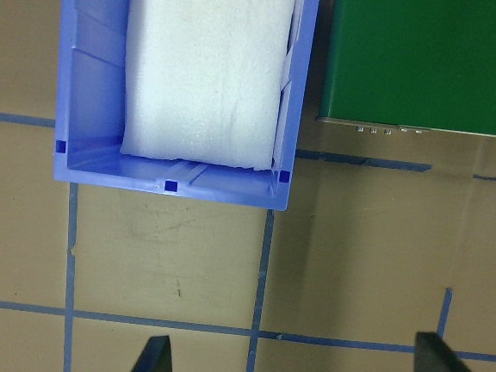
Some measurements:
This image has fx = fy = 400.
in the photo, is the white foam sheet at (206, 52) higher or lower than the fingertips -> The white foam sheet at (206, 52) is higher in the photo.
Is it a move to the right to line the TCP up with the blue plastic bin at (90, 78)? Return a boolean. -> False
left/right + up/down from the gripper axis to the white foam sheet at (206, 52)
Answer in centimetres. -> To center the white foam sheet at (206, 52) on the tool axis, the gripper moves 6.8 centimetres to the left and 18.5 centimetres up.
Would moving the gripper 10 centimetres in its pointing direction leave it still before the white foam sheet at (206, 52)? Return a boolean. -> True
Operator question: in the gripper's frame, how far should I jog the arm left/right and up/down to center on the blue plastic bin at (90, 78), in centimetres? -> The gripper should go 16.2 centimetres to the left and 14.5 centimetres up.
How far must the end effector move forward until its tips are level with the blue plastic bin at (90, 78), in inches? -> 8.3 inches in the pointing direction.
